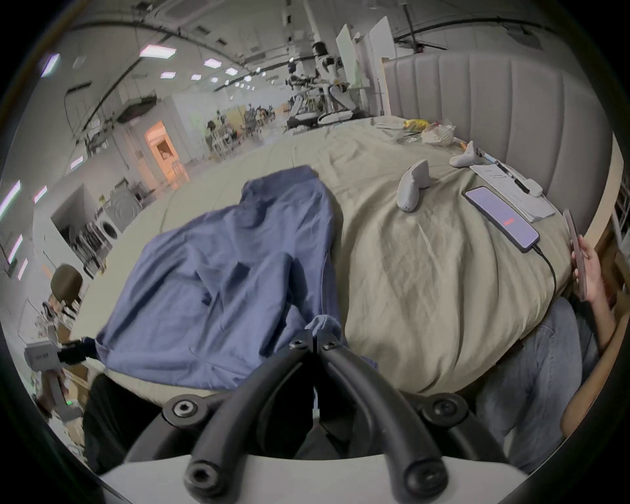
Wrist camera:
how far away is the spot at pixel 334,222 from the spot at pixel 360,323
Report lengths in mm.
Roughly 173 mm in a straight line.
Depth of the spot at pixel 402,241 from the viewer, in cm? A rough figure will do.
24 cm from the camera.
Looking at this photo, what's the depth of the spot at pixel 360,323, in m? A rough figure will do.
I'd estimate 0.18 m.
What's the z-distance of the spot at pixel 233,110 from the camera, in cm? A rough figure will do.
Looks like 490 cm.
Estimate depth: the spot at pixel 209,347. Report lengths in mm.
181 mm or so.
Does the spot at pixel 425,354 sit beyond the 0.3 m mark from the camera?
No.
